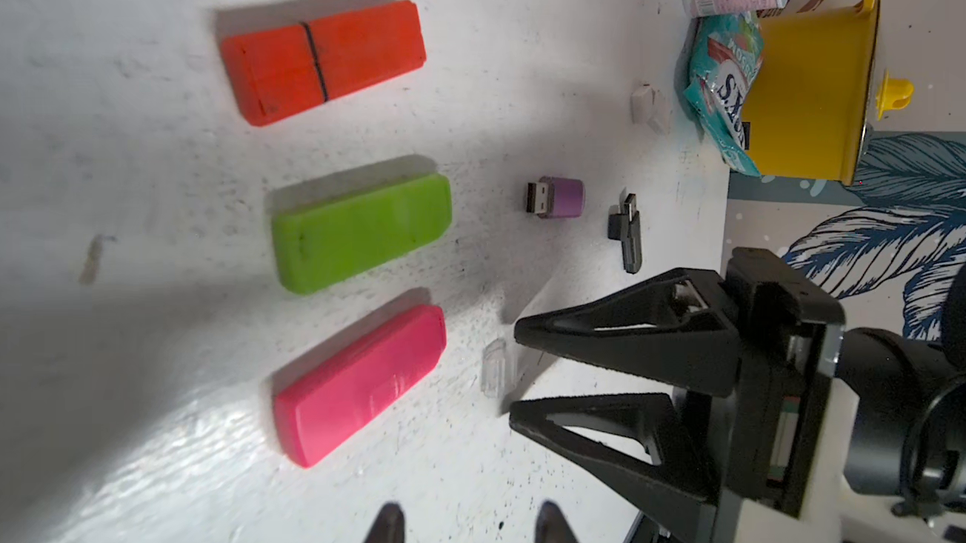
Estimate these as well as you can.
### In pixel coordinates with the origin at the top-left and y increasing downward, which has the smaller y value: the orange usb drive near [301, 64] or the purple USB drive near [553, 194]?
the orange usb drive

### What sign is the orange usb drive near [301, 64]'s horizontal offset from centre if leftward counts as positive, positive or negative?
positive

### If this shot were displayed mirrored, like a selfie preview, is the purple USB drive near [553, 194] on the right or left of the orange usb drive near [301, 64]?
left

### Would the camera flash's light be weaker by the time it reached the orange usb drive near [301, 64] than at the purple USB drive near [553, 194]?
no

